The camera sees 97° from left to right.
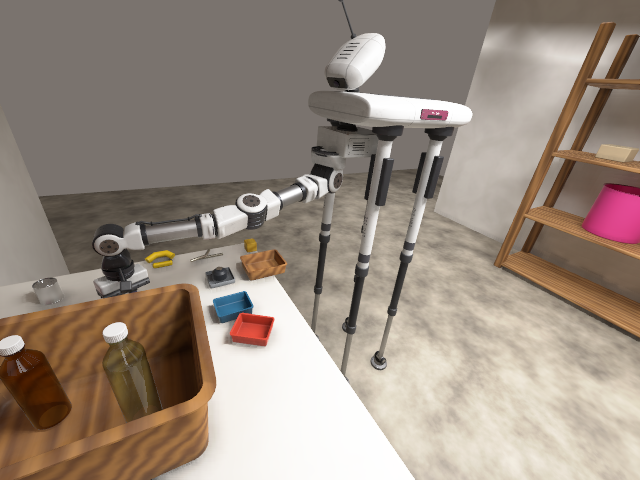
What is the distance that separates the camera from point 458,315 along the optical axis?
7.006 feet

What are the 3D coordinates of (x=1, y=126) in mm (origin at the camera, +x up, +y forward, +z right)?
(624, 1546, -1751)

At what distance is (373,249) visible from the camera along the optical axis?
9.624 ft

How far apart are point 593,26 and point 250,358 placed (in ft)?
11.965

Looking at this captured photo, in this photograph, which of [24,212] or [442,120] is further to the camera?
[24,212]

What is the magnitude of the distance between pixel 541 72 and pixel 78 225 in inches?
190.54

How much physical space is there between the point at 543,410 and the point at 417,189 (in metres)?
1.420

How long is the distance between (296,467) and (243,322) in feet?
1.378

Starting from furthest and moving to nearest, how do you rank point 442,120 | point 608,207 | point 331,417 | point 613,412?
point 608,207
point 613,412
point 442,120
point 331,417

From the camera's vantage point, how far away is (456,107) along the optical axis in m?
0.999

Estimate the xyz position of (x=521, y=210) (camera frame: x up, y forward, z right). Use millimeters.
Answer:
(266, 2538, 1818)

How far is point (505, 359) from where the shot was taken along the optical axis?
1801mm

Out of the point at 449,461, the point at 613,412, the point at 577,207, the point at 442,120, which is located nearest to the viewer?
the point at 442,120

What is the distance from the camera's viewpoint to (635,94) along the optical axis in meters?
2.234

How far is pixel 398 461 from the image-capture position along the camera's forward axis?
58.2 centimetres

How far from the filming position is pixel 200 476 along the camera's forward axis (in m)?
0.532

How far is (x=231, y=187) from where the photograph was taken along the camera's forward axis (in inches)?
168.20

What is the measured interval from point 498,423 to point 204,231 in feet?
5.556

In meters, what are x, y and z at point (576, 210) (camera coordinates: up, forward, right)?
(0.281, 2.675, 2.440)

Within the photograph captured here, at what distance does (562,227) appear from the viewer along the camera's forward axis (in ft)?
7.572

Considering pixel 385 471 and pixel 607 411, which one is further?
pixel 607 411

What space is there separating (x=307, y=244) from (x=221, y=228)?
2.136 metres

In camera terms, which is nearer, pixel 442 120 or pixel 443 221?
pixel 442 120
